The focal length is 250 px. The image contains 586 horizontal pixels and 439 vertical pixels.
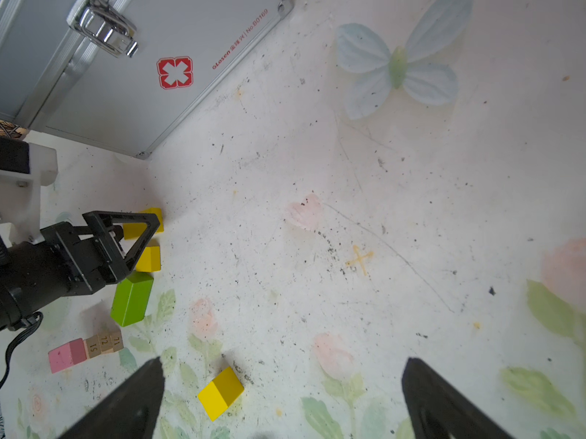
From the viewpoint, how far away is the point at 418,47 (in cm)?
21.1

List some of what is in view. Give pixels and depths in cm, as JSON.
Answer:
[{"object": "tan bars", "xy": [104, 342], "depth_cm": 32.8}]

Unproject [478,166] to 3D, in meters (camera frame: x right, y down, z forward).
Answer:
(0.139, -0.037, 0.192)

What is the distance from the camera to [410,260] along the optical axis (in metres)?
0.21

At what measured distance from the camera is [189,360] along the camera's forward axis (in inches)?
11.63

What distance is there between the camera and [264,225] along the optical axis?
26.0 centimetres

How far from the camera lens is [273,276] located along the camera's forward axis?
0.25 metres

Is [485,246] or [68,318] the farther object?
[68,318]

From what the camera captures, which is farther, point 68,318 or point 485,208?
point 68,318

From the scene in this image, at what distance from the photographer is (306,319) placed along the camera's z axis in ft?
0.78

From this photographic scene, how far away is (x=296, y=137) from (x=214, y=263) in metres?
0.16

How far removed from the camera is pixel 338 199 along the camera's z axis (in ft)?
0.76

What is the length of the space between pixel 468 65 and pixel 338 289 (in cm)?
19.5

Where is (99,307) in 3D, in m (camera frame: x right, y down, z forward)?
(-0.305, 0.131, 0.370)

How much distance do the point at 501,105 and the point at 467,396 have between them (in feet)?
0.67

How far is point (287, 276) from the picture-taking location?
0.814 feet

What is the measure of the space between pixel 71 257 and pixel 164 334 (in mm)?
152

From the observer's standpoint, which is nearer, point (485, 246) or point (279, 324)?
point (485, 246)
